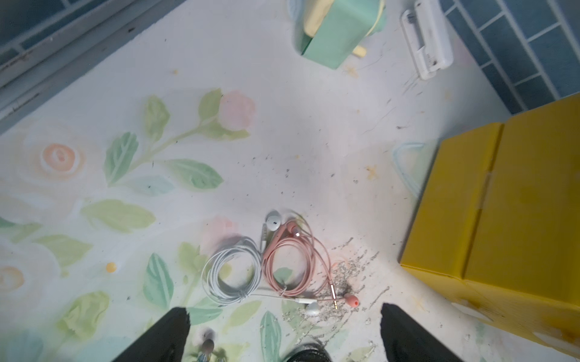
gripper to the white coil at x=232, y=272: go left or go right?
left

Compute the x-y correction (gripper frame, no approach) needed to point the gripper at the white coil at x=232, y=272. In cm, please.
left 5.3, down 7.6

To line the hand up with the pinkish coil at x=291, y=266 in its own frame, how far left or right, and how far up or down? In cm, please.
right 1.0, down 8.7

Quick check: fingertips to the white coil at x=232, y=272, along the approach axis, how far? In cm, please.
9.2

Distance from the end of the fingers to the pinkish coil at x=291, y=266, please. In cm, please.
14.1

